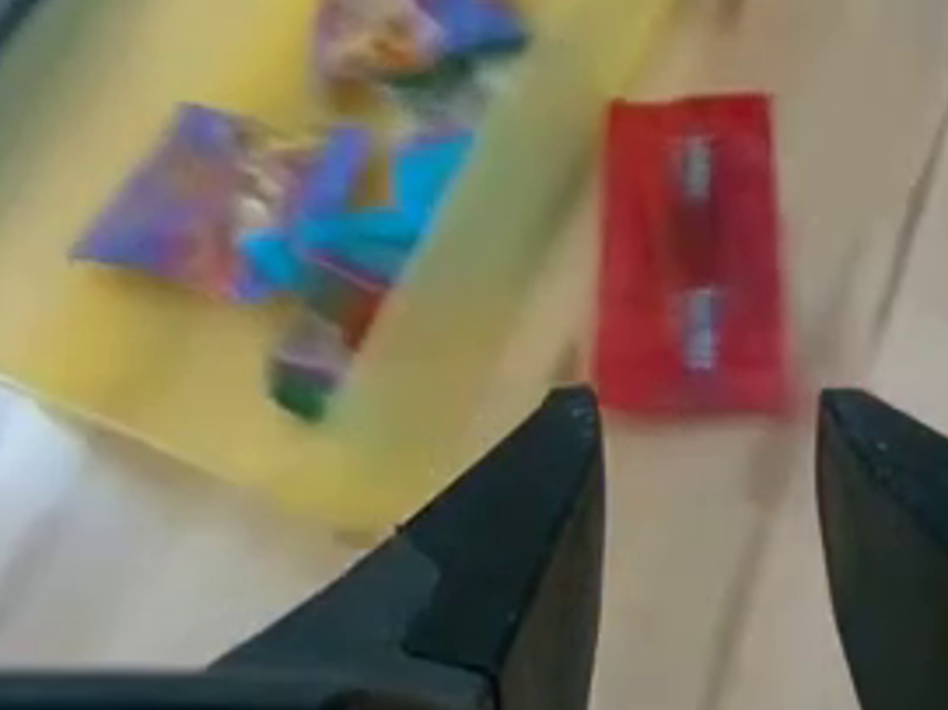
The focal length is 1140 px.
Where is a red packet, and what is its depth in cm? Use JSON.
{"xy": [687, 355], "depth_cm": 31.7}
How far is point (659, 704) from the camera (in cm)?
27.6
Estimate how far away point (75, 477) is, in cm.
35.7
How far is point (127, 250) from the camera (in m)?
0.381
